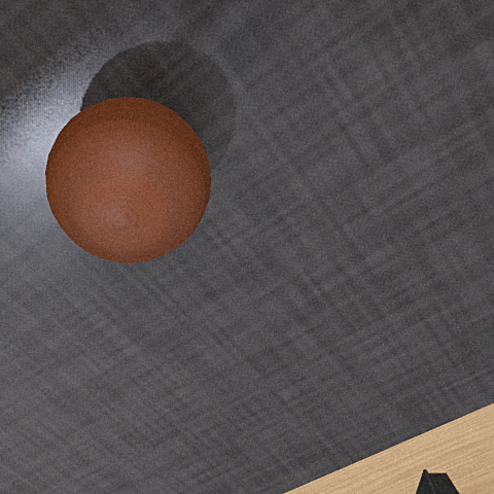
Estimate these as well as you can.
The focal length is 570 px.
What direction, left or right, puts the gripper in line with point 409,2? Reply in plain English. Point 409,2 lies to the gripper's right.
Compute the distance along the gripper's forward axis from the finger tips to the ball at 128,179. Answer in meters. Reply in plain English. For the fingertips to be even with the ball at 128,179, the arm must advance 0.088 meters.
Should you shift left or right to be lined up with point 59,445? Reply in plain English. To grasp point 59,445, the jaws have to slide left.
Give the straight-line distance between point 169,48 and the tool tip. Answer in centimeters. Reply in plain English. From the end effector fingertips to point 169,48 it is 15.0 centimeters.
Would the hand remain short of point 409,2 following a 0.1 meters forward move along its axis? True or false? True.
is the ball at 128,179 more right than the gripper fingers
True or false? False.
